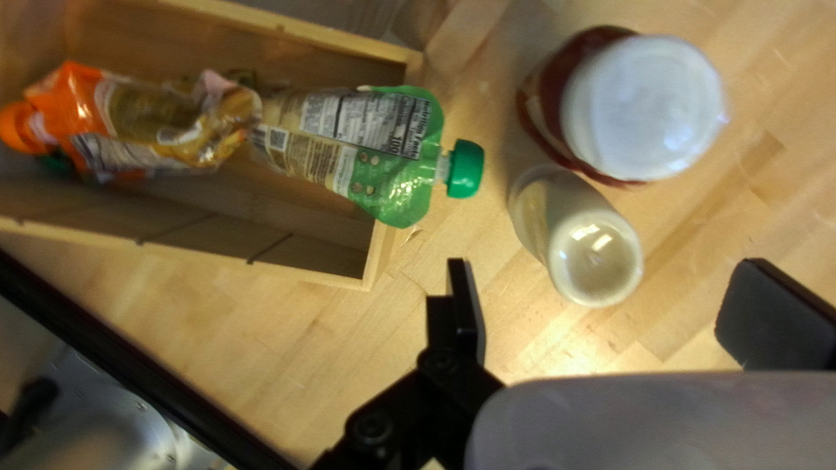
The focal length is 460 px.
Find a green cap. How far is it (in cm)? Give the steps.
Pixel: (468, 154)
Endpoints: (462, 198), (468, 141)
Size in pixels = √((468 - 462)² + (198 - 141)²) = 57 px
Actual size ≈ 3.1 cm
Distance from the camera = focal length × actual size / size in pixels = 460 × 3.1 / 57 = 25.0 cm
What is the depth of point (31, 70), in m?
0.306
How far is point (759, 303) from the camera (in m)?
0.134
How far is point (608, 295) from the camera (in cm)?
19.6
